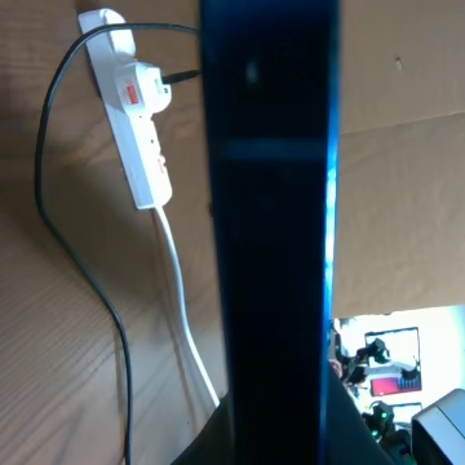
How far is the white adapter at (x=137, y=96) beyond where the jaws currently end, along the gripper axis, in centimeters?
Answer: 36.1
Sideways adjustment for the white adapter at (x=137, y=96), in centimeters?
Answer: left: 15.5
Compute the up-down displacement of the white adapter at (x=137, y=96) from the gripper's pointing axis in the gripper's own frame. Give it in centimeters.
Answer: up: 1.1
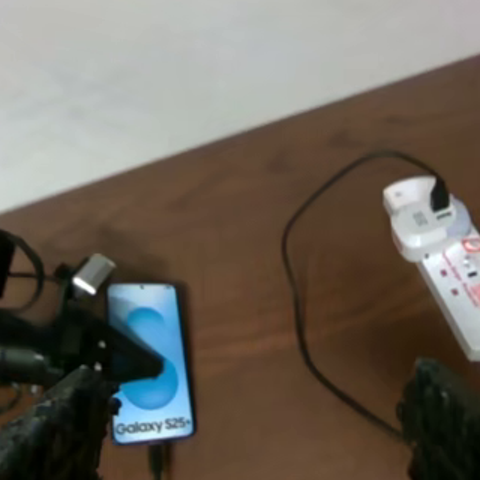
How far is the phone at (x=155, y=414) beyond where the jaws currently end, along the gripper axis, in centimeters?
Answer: 26.5
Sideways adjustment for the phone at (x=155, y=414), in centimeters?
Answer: left: 8.2
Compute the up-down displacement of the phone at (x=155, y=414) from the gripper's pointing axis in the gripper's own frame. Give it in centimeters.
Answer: down: 26.6
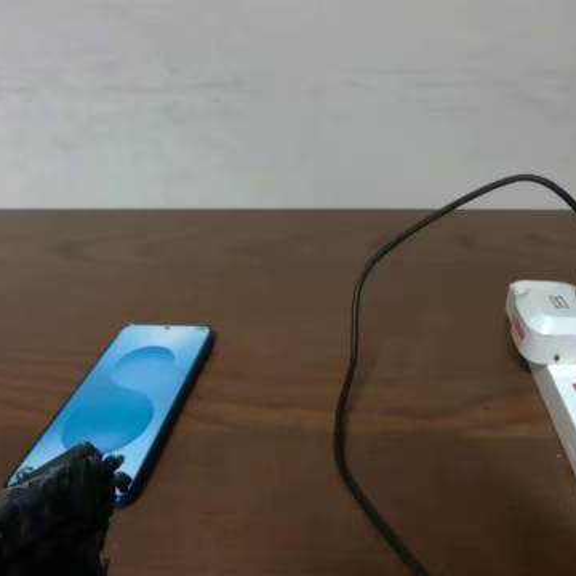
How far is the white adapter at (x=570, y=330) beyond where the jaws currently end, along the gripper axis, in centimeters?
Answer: 21.0
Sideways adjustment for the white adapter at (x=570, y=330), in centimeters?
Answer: right: 13.7
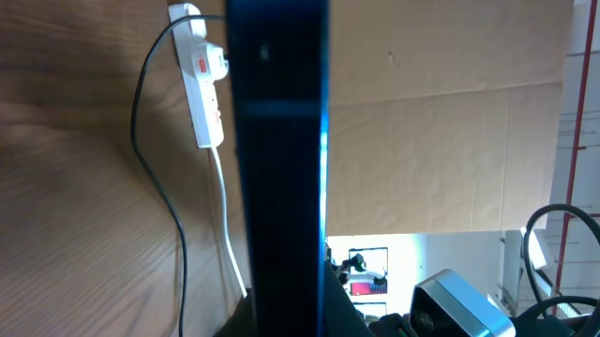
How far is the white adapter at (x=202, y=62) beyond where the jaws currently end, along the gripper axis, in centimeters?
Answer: 37.4
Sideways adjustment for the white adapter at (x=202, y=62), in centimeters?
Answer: left: 13.9
